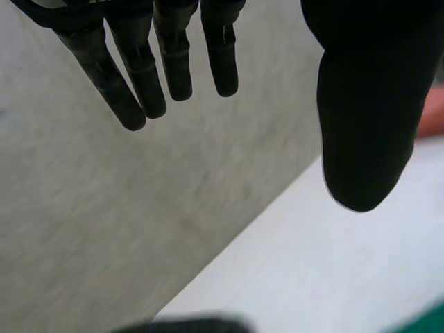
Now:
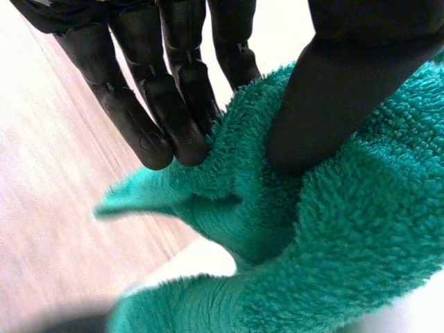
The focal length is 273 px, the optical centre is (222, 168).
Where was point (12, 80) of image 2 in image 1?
[22, 90]
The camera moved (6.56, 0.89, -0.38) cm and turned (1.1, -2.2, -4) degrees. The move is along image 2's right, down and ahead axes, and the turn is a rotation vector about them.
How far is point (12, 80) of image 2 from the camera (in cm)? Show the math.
Match in image 1: (22, 90)
Lens distortion: small
Corrected for the turn = (22, 90) rotated by (-1.1, 2.2, 4) degrees = (44, 85)
Parallax in x = 44 − 12 = 32 px
Pixels from centre = 44 − 222 = -178 px
Depth = (focal length × move right − pixels from centre × move ahead) ÷ parallax = (273 × 6.56 − (-178) × (-0.38)) ÷ 32 = (1790.88 − 67.64) ÷ 32 = 1723.24 ÷ 32 = 53.9 cm
